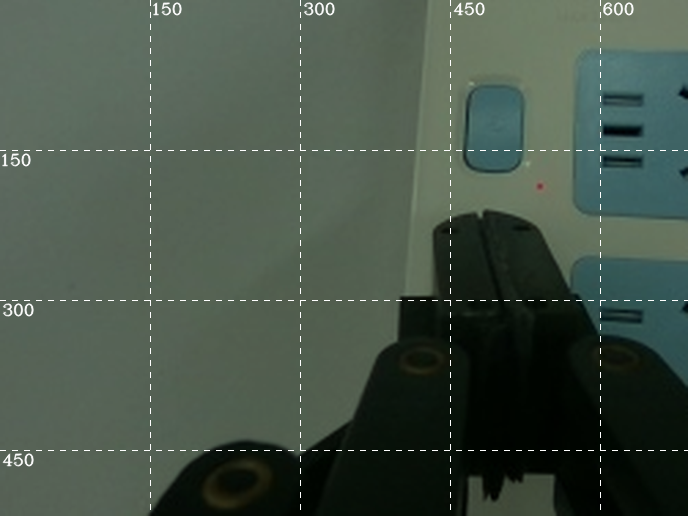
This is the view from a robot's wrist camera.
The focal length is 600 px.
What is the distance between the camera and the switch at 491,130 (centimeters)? Around 12.3 cm
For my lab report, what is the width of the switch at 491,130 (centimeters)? Around 1.1 cm
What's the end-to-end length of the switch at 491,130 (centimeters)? Around 1.8 cm
